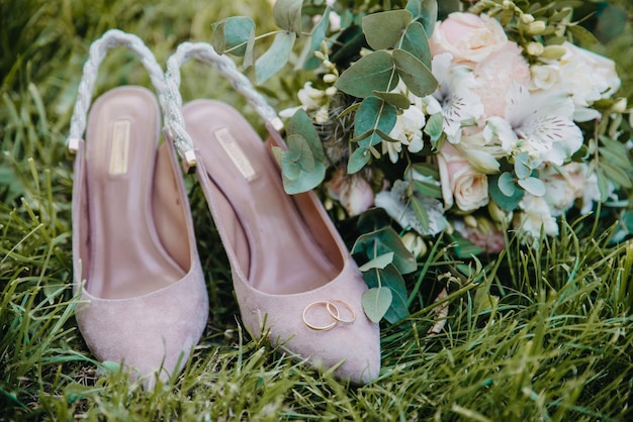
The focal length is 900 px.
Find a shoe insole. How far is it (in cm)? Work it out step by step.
Location: (124, 196)
Edge pixels: (120, 87), (128, 297)
Span in the image = √((128 − 120)² + (297 − 87)²) = 210 px
True span ≈ 14.7 cm
Distance from the camera = focal length × true span ÷ span in the image = 900 × 14.7 ÷ 210 = 63.0 cm
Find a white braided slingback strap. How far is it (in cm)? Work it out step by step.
Location: (224, 71)
Edge pixels: (167, 97), (254, 89)
Span in the image = √((254 − 167)² + (97 − 89)²) = 87 px
True span ≈ 5.8 cm
Distance from the camera = focal length × true span ÷ span in the image = 900 × 5.8 ÷ 87 = 60.0 cm
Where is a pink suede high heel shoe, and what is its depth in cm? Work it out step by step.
Location: (131, 227)
Edge pixels: (110, 30), (150, 388)
Span in the image = √((150 − 110)² + (388 − 30)²) = 360 px
True span ≈ 24.1 cm
Distance from the camera = focal length × true span ÷ span in the image = 900 × 24.1 ÷ 360 = 60.2 cm
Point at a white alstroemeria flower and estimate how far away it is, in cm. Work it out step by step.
Location: (537, 125)
Edge pixels: (489, 117), (581, 138)
Span in the image = √((581 − 489)² + (138 − 117)²) = 94 px
True span ≈ 5.7 cm
Distance from the camera = focal length × true span ÷ span in the image = 900 × 5.7 ÷ 94 = 54.6 cm
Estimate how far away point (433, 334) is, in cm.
54.7
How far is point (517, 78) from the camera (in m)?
0.557
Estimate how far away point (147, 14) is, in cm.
80.8
